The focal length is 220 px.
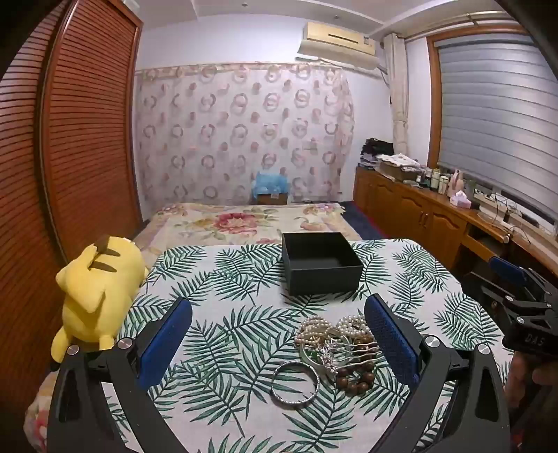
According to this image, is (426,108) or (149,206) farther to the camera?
(149,206)

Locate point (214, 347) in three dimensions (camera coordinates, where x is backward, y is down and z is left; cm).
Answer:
(-25.7, 15.2, 8.8)

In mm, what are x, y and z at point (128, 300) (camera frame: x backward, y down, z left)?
(-513, 191, 453)

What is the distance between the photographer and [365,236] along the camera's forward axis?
47.70 inches

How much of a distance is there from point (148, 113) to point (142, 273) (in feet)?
6.281

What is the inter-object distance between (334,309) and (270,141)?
205.0 cm

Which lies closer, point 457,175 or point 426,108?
point 457,175

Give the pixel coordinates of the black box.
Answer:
[323,263]

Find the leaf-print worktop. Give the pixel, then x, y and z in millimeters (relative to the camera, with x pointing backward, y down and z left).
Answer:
(216, 314), at (-313, 121, 98)

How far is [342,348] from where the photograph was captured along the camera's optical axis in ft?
0.856

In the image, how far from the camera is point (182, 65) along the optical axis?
1476mm

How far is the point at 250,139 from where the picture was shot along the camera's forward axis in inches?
78.84

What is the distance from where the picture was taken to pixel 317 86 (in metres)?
1.814

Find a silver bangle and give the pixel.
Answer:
(295, 383)

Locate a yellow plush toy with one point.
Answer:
(94, 296)

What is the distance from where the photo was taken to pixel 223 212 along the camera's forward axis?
1.444 m

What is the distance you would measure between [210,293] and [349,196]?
238.5 centimetres

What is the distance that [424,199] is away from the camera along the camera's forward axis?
133.4 centimetres

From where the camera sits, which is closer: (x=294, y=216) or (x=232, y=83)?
(x=294, y=216)

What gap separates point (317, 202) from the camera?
7.736 feet

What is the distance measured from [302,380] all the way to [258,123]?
2179 millimetres
